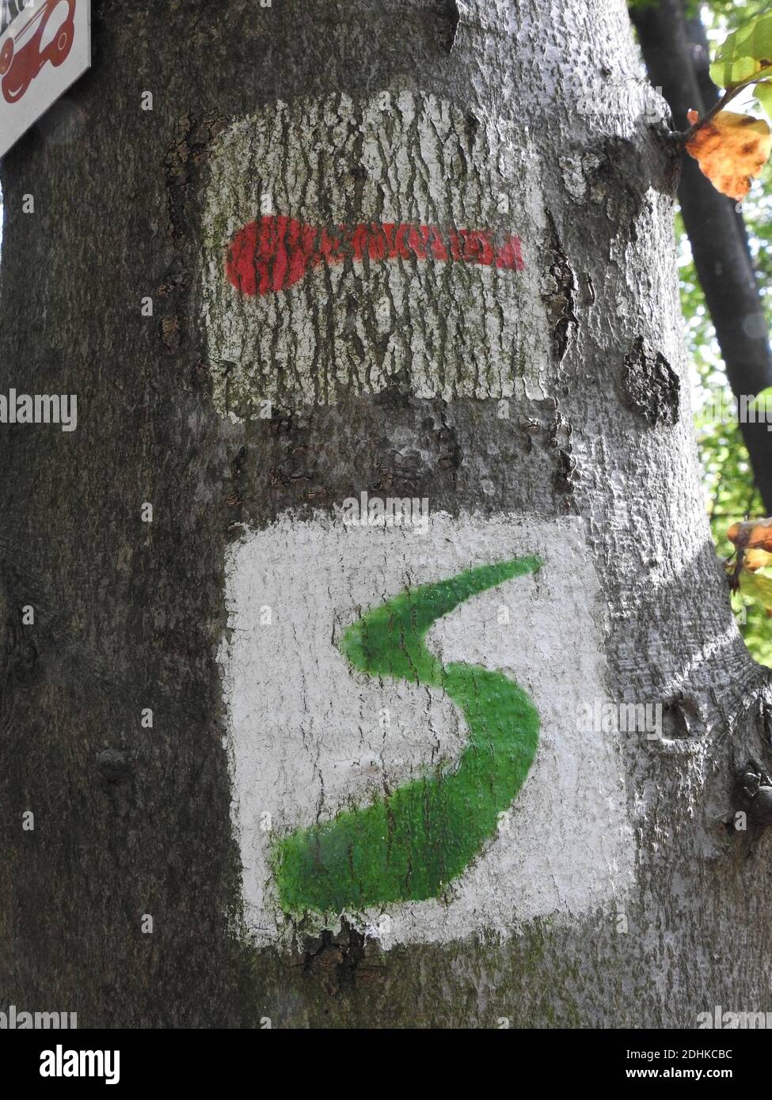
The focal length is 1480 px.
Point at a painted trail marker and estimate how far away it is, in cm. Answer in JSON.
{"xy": [420, 726], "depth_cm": 38.1}
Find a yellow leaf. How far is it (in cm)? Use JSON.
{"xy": [730, 149], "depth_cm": 48.2}
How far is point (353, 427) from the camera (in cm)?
39.4
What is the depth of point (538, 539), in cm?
39.8
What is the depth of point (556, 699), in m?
0.39
